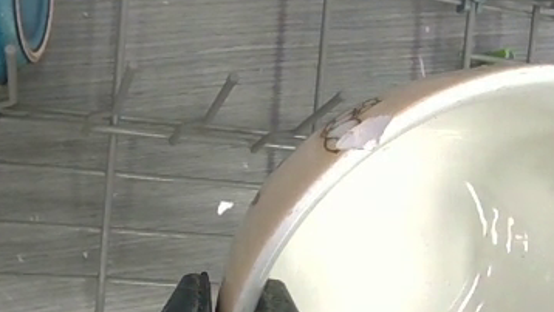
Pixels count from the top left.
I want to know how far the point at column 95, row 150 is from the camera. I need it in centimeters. 36 centimeters
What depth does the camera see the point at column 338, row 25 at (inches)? 16 inches
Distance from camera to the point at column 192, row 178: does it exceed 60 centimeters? No
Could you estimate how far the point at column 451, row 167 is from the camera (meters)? 0.17 meters
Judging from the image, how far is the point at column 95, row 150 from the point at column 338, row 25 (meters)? 0.16 meters
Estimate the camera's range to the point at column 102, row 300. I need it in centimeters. 36 centimeters
